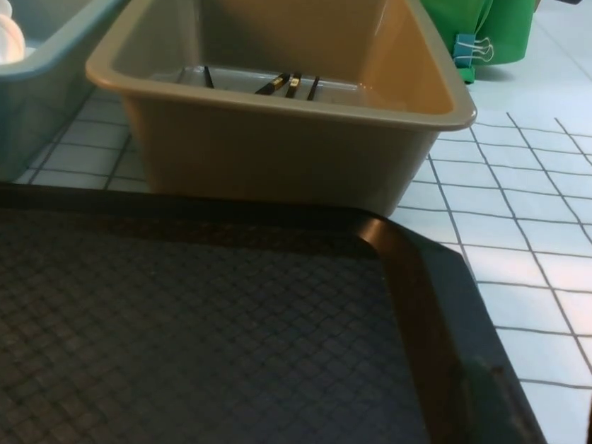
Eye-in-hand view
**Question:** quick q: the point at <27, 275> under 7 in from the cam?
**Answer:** no

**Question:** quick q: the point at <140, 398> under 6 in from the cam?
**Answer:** no

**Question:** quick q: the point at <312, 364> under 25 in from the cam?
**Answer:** yes

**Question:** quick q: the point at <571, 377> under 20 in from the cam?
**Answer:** yes

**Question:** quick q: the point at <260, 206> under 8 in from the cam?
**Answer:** no

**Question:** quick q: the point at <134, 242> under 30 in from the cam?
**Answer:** yes

